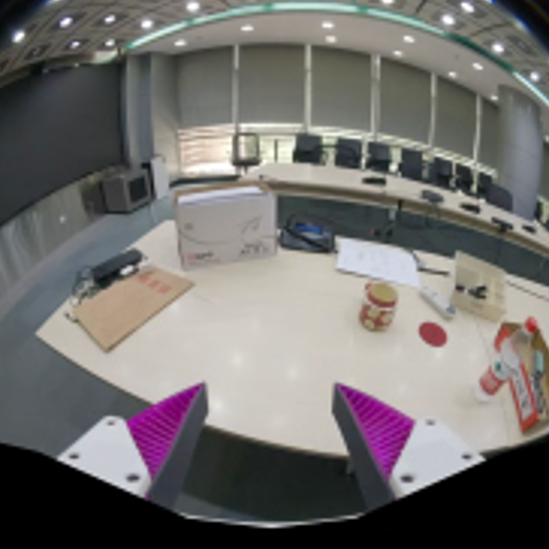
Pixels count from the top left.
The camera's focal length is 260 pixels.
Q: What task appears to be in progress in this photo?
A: A two-fingered gripper appears to be positioned to manipulate objects on a table.
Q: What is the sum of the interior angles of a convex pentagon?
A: The interior angles of a convex pentagon add up to 540 degrees.
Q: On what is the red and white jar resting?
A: On the pale table
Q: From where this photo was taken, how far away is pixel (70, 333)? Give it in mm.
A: Approx. 556 mm.
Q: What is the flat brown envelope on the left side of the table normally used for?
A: Holding documents
